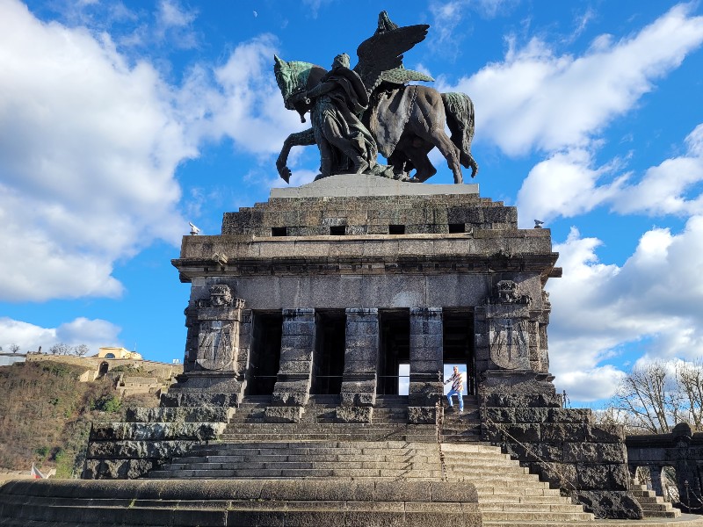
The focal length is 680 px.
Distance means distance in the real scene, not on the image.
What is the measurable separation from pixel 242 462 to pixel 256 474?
767 millimetres

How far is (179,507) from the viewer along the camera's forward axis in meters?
9.88

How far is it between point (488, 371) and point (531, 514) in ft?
17.3

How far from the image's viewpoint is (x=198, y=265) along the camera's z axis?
18.8 m

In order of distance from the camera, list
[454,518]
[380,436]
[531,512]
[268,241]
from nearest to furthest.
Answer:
[454,518], [531,512], [380,436], [268,241]

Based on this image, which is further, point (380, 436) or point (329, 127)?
point (329, 127)

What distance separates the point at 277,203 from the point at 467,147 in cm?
731

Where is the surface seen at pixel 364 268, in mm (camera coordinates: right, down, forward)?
(339, 129, 18141)

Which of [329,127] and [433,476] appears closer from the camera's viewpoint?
[433,476]

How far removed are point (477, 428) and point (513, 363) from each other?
196cm

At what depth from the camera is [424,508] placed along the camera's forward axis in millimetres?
9227

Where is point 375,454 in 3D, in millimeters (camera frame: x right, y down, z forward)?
(462, 3653, 13039)

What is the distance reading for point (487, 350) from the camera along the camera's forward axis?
16.9 meters

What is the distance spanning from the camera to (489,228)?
18.8 metres

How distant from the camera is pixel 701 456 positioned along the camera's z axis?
78.4 ft

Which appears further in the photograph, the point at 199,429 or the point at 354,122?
the point at 354,122

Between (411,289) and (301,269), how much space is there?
3.01m

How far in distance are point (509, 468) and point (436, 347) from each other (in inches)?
159

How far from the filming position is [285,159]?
24.0 metres

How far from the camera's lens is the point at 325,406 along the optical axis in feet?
54.8

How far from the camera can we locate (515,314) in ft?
55.6

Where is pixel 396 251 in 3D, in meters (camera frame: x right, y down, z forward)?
(1.21, -0.32, 18.31)

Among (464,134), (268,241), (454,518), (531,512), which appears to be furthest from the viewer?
(464,134)
